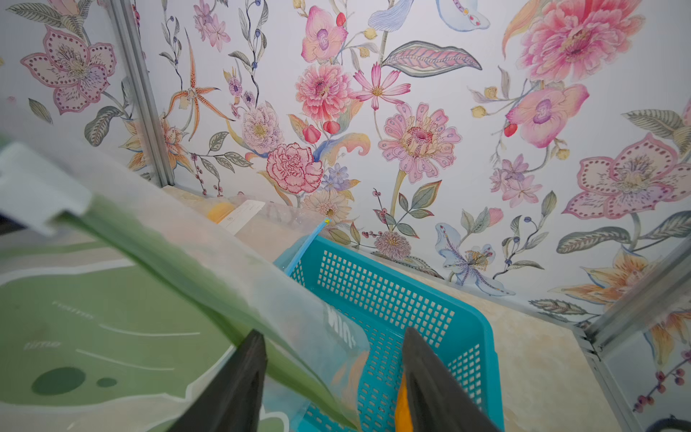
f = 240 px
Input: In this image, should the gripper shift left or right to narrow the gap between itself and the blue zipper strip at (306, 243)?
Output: left
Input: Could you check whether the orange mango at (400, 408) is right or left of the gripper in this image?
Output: right
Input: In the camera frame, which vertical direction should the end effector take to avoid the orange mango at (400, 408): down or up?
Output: up
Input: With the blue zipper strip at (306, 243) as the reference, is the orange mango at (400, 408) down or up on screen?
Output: down
